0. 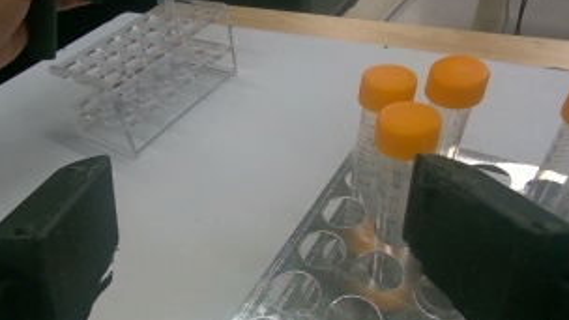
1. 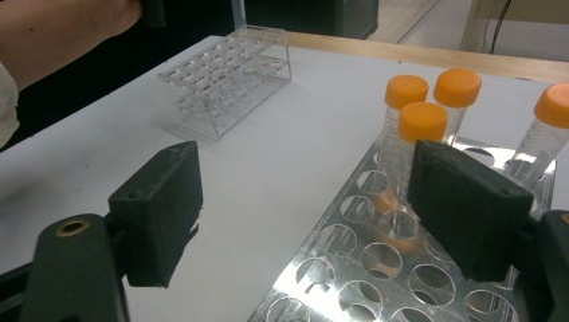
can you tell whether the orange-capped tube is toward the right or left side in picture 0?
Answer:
Right.
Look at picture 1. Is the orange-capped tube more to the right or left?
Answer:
Right.
